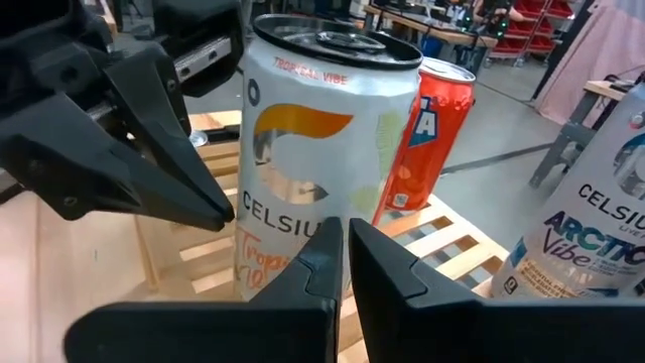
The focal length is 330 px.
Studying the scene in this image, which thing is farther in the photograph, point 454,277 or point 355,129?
point 454,277

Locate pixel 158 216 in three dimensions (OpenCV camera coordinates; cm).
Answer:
(-6.7, 1.6, 13.6)

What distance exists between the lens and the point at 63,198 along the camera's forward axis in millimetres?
137

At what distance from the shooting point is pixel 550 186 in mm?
2565

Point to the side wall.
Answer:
(301, 237)

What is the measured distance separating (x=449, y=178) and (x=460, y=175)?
0.126 m

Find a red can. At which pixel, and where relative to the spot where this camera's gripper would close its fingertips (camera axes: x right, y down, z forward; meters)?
(428, 141), offset (0.071, -0.046, 0.138)

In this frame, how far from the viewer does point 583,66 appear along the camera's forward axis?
3479 mm

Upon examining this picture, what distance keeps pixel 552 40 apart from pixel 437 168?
6.578 meters

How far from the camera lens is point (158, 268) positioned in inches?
7.99

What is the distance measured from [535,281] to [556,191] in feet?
0.181

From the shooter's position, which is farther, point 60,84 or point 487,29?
point 487,29

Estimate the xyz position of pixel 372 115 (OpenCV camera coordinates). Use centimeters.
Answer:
(1.4, -1.7, 9.0)

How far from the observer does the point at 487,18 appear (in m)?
3.072

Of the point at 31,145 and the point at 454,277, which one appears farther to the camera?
the point at 454,277

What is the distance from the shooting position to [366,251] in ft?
0.264

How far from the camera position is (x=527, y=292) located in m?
0.198

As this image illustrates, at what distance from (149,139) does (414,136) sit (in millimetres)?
180

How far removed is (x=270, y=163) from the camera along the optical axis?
4.03 inches
